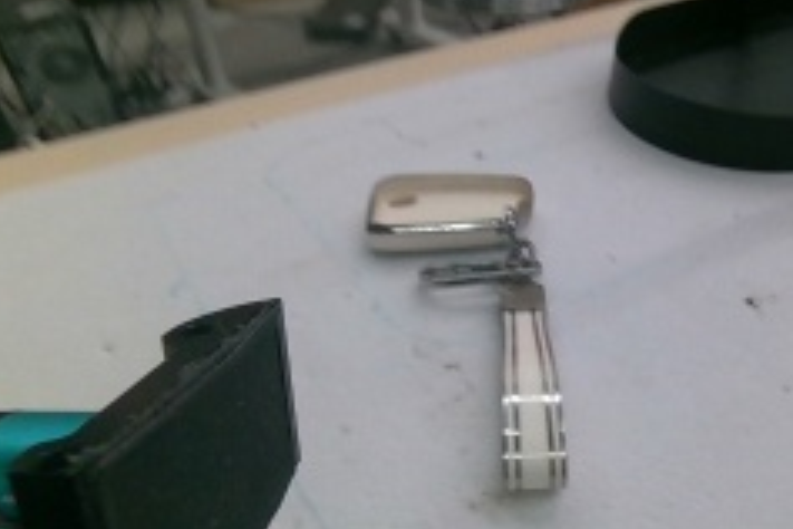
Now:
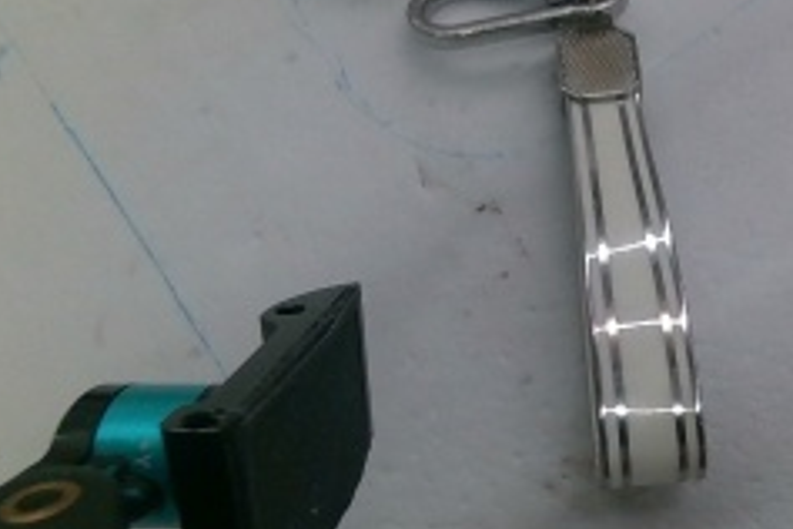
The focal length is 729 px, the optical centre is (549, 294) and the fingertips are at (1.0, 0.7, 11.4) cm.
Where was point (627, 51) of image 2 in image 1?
[538, 292]
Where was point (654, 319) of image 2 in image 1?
[540, 396]
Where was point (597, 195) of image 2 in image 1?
[514, 353]
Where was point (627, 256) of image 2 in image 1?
[528, 376]
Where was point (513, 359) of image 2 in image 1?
[458, 440]
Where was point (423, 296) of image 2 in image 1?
[406, 406]
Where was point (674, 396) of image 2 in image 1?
[549, 438]
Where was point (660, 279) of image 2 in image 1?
[546, 382]
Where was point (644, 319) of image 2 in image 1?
[534, 396]
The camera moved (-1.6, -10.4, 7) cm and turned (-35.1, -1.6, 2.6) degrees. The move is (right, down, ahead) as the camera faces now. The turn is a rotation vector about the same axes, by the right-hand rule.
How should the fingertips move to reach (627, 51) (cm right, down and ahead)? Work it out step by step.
Same point in image 1: (538, 292)
Lens distortion: small
With the camera's turn undone = (538, 292) rotated by (35.1, 1.6, -2.6) degrees = (547, -221)
Shift in y = -221 - 51 = -272 px
Pixels from centre = -221 - 294 = -515 px
Depth = (focal length * move down - pixels from centre * move ahead) / shift = (729 * (-10.4) - (-515) * 7) / (-272) = (-7581.6 - (-3605)) / (-272) = -3976.6 / (-272) = 14.6 cm
Right of the camera = (x - centre x) * depth / focal length = (627 - 549) * 14.6 / 729 = 1.6 cm
Down from the camera = (y - centre y) * depth / focal length = (51 - 294) * 14.6 / 729 = -4.9 cm
Offset = (right, down, depth) - fingertips = (1.6, -4.9, 14.6) - (1.0, 0.7, 11.4) = (0.6, -5.6, 3.2) cm
If I closed now, would that point be between the fingertips? no
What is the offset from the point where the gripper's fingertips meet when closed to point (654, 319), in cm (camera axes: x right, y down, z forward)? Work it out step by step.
Same point in image 1: (540, 396)
Lens distortion: small
With the camera's turn undone = (540, 396) rotated by (35.1, 1.6, -2.6) degrees = (555, -80)
Shift in y = -80 - 319 = -399 px
Pixels from centre = -80 - 294 = -374 px
Depth = (focal length * move down - pixels from centre * move ahead) / shift = (729 * (-10.4) - (-374) * 7) / (-399) = (-7581.6 - (-2618)) / (-399) = -4963.6 / (-399) = 12.4 cm
Right of the camera = (x - centre x) * depth / focal length = (654 - 549) * 12.4 / 729 = 1.8 cm
Down from the camera = (y - centre y) * depth / focal length = (319 - 294) * 12.4 / 729 = 0.4 cm
Offset = (right, down, depth) - fingertips = (1.8, 0.4, 12.4) - (1.0, 0.7, 11.4) = (0.8, -0.3, 1.0) cm
If I closed now, would that point be between the fingertips? maybe
